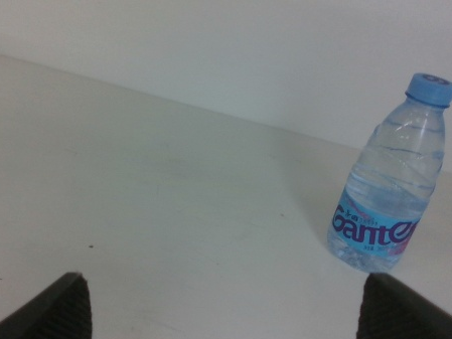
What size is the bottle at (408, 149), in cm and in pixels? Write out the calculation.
True size ≈ 16.6 cm
Edge pixels: (350, 265), (443, 80)
Size in pixels = √((443 − 350)² + (265 − 80)²) = 207 px
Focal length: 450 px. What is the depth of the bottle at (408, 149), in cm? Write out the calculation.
Distance = focal length × true size ÷ size in pixels = 450 × 16.6 ÷ 207 = 36.1 cm
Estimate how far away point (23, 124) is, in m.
0.53
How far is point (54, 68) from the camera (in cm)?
69.7
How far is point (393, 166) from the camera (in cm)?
34.8
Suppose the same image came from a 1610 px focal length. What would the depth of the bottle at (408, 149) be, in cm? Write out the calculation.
Distance = focal length × true size ÷ size in pixels = 1610 × 16.6 ÷ 207 = 129.1 cm
